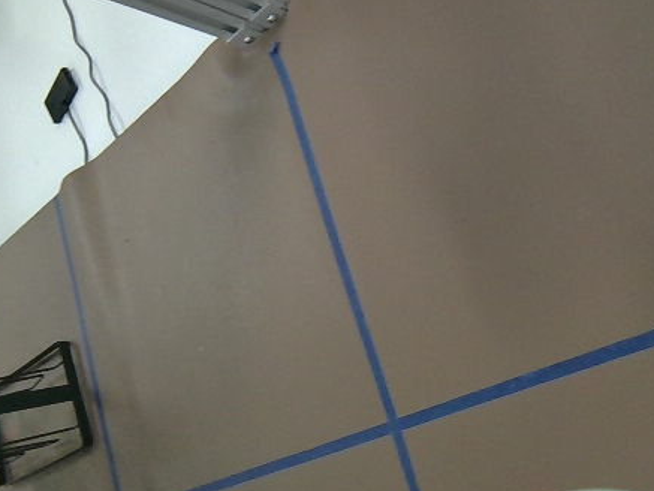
Tell me the distance from the camera to the spot at (2,183). Give it in centimetres.
Answer:
138.4 centimeters
How far does the spot at (552,44) lie from the point of view of this shot in centimetres?
Answer:
46.5 centimeters
am i right that the spot at (491,189) is further from camera than the spot at (90,89)
Answer:
no
How far does the camera sit from the spot at (549,386) in centimetres?
Answer:
45.8 centimeters
Work out how far the spot at (75,39) is from the camera's viewpoint. Give it in centimetres.
Answer:
121.3 centimeters
